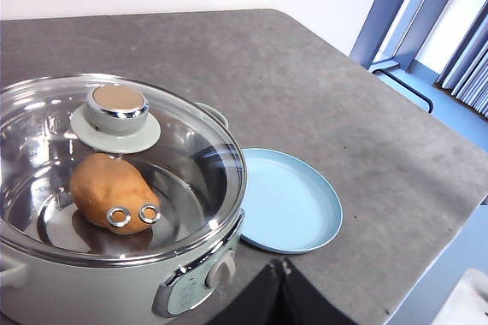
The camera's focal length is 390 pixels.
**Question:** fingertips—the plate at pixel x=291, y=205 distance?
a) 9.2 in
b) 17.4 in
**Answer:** b

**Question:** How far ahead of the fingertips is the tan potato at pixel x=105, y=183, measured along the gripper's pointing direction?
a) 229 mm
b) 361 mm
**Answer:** a

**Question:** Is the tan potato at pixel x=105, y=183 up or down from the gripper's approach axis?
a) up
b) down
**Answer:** b

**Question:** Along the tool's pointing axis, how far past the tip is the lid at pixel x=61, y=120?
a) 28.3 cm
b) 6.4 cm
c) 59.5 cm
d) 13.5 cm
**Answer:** a

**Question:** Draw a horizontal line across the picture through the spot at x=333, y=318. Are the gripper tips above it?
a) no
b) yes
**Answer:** b

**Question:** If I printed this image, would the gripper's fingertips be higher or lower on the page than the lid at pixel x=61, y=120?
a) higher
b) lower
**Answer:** b

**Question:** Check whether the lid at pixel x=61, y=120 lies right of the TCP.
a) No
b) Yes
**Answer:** a

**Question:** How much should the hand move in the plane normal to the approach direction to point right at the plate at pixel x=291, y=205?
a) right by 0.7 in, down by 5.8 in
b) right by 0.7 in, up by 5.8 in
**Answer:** a

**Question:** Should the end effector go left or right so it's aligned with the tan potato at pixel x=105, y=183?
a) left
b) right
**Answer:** a

